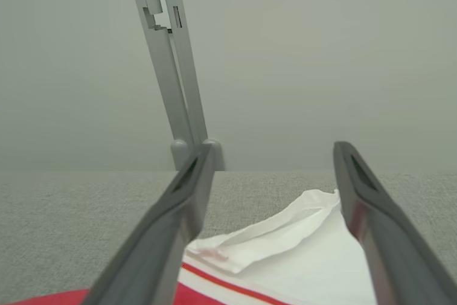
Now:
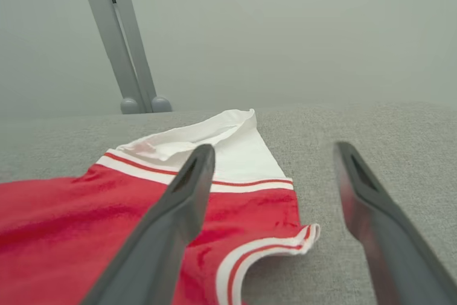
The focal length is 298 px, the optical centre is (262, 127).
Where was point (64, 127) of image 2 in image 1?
[115, 192]
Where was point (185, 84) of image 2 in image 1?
[238, 128]
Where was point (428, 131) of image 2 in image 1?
out of view
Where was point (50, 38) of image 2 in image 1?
[106, 77]
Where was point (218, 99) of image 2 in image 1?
[272, 144]
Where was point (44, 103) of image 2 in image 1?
[95, 140]
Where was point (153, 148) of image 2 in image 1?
[225, 256]
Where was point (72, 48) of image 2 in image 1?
[126, 88]
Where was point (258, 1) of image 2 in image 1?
[325, 43]
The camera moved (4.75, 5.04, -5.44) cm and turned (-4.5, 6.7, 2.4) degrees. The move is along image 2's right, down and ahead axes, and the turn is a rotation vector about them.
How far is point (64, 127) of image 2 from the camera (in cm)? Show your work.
Same point in image 1: (115, 192)
Lens distortion: small
Corrected for the turn = (115, 192) rotated by (4.5, -6.7, -2.4) degrees = (74, 178)
Disparity in y = 178 - 127 = 51 px
Pixels from centre = 178 - 127 = 51 px
Depth = (focal length * move down - pixels from centre * move ahead) / disparity = (298 * 5.04 - 51 * (-5.44)) / 51 = (1501.92 - (-277.44)) / 51 = 1779.36 / 51 = 34.9 cm
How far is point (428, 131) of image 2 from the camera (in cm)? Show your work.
Same point in image 1: out of view, so can't triangulate
Depth by eye ~ 32.0 cm
